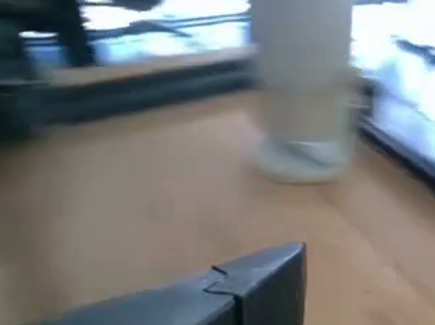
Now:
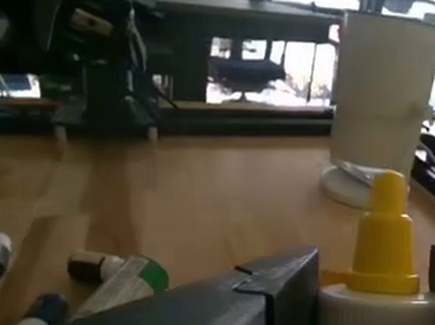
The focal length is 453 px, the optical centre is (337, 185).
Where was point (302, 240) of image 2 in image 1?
[248, 243]
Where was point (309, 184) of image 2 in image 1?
[240, 161]
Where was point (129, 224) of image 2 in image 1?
[50, 268]
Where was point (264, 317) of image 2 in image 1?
on the gripper
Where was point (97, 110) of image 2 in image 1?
out of view
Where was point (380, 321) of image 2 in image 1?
moved
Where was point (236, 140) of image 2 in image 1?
[149, 117]
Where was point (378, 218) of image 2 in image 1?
moved
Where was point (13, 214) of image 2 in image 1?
out of view
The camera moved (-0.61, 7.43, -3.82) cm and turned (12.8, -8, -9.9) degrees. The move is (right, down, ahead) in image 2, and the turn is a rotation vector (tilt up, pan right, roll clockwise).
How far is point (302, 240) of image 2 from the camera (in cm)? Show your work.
In image 1: (248, 243)
Lens distortion: small
Without the rotation = (248, 243) rotated by (-12.8, 8, 9.9) degrees = (292, 336)
Shift in y = 336 - 240 = 96 px
Pixels from centre = 336 - 185 = 151 px
Depth = (focal length × move down - pixels from centre × move ahead) / shift = (453 × 7.43 - 151 × (-3.82)) / 96 = (3365.79 - (-576.82)) / 96 = 3942.61 / 96 = 41.1 cm
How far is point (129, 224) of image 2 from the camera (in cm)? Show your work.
In image 1: (50, 268)
Lens distortion: small
Without the rotation = (50, 268) rotated by (-12.8, 8, 9.9) degrees = (101, 322)
Shift in y = 322 - 224 = 98 px
Pixels from centre = 322 - 185 = 137 px
Depth = (focal length × move down - pixels from centre × move ahead) / shift = (453 × 7.43 - 137 × (-3.82)) / 98 = (3365.79 - (-523.34)) / 98 = 3889.13 / 98 = 39.7 cm
